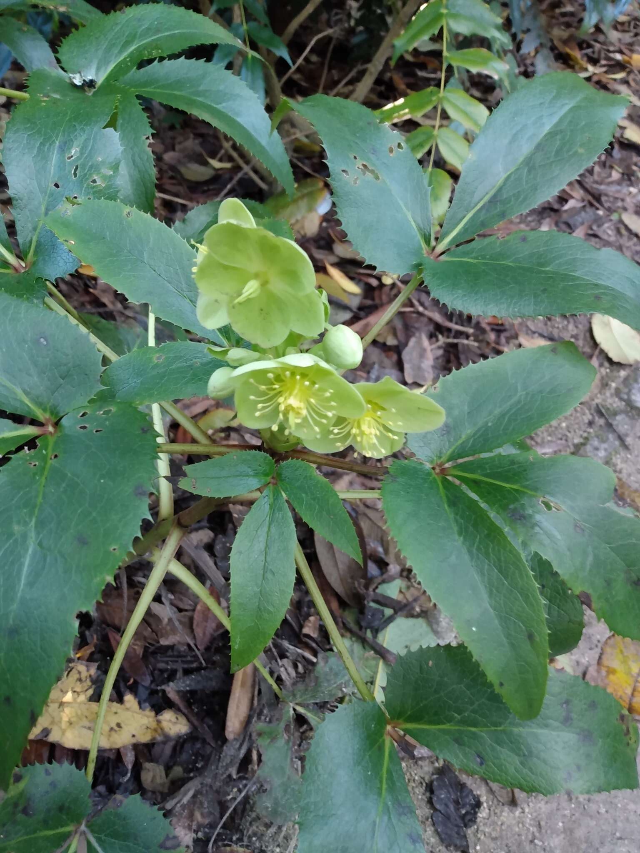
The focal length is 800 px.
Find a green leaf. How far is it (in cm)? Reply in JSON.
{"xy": [472, 580], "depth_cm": 26.7}
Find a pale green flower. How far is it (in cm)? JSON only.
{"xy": [256, 280], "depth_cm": 24.7}
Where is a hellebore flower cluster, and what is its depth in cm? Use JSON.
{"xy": [288, 373], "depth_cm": 26.2}
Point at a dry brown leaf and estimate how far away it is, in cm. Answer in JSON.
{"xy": [82, 716], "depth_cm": 35.5}
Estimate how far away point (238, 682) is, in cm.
37.5
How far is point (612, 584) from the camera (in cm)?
27.8
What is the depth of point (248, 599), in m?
0.262
